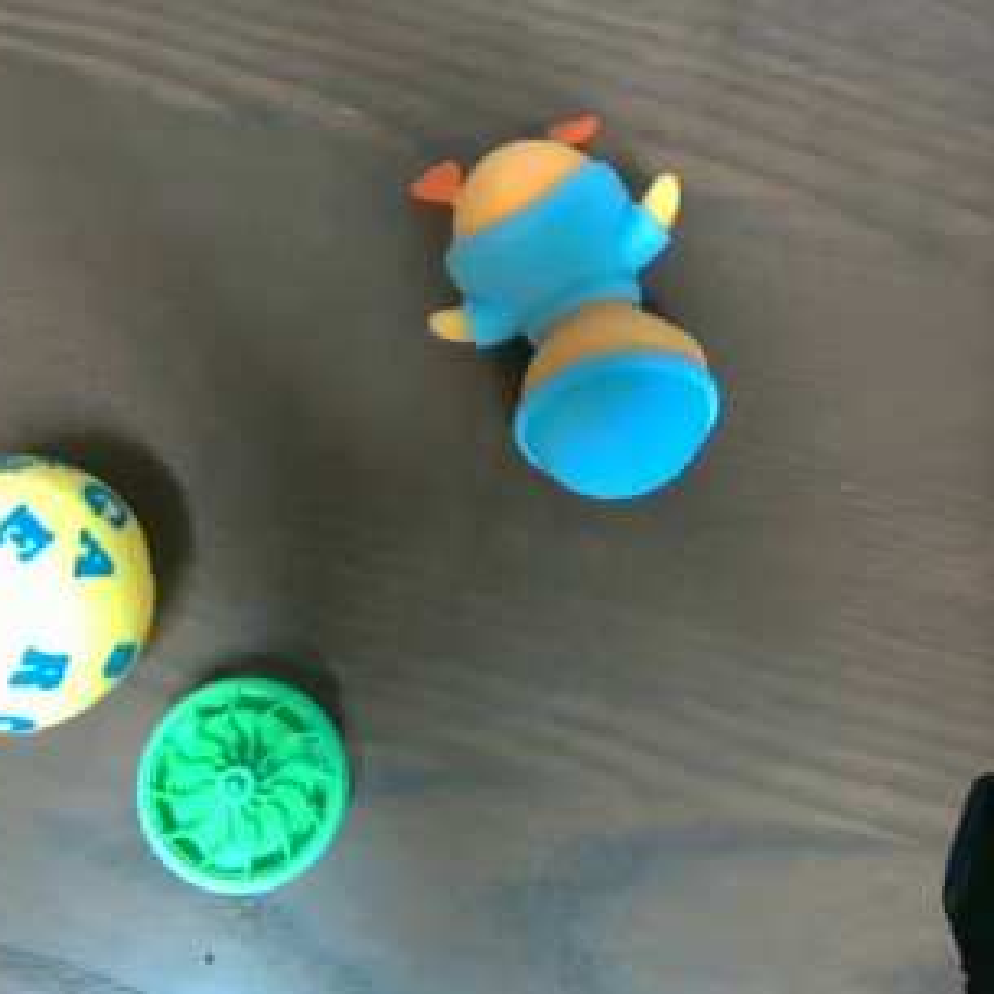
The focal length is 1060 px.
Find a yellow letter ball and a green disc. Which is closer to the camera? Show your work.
Yellow letter ball: at (11, 594), depth ~ 23.2 cm
Green disc: at (242, 777), depth ~ 25.8 cm
Comparison: 23.2 < 25.8
Closer to the camera: yellow letter ball
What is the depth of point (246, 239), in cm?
32.5
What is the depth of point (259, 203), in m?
0.329
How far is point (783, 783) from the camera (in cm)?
29.3
